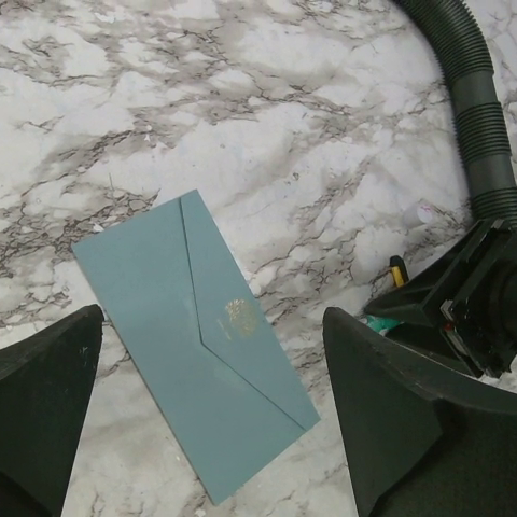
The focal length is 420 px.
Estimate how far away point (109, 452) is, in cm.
29.2
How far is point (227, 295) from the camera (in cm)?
34.6
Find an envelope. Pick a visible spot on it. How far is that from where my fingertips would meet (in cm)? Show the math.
Where the fingertips would meet: pixel (211, 317), depth ≈ 14.9 cm
Envelope: pixel (161, 269), depth ≈ 32.9 cm
Forward = object depth − fingertip depth = 32.9 − 14.9 = 18.0 cm
Right of the fingertips ≈ -4.8 cm
Down from the fingertips ≈ -1.4 cm
Straight-line distance = √(forward² + right² + down²) = √(18.0² + (-4.8)² + (-1.4)²) = 18.7 cm
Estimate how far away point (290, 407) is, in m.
0.35
